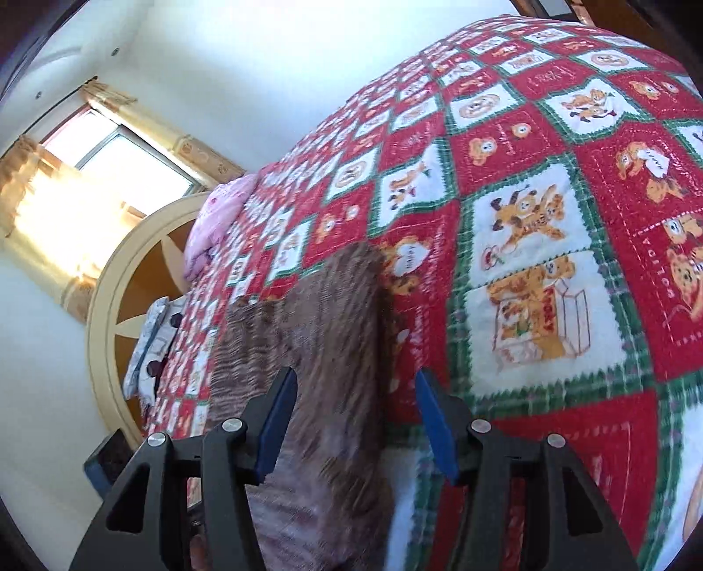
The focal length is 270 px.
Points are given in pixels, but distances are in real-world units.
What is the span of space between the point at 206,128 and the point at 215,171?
65.8 cm

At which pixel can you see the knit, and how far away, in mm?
[317,374], 141 mm

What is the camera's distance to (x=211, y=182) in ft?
5.080

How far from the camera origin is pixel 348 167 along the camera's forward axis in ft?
1.161

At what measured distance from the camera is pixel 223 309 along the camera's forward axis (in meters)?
0.512

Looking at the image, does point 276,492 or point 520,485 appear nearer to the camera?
point 520,485

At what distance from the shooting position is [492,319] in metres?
0.116

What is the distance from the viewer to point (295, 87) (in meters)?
1.475

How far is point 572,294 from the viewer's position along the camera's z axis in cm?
8.8

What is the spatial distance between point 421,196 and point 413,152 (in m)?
0.085

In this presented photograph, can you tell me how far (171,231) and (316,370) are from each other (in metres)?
1.676

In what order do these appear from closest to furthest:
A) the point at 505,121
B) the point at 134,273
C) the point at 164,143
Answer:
the point at 505,121, the point at 134,273, the point at 164,143

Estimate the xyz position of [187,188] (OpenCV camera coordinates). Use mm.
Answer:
(-1232, -845, 1592)

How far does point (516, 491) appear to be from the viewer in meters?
0.069

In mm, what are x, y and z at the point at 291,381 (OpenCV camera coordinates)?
(-26, 33, 108)

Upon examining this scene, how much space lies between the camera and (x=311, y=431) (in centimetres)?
12.5

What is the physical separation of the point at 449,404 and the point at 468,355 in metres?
0.039
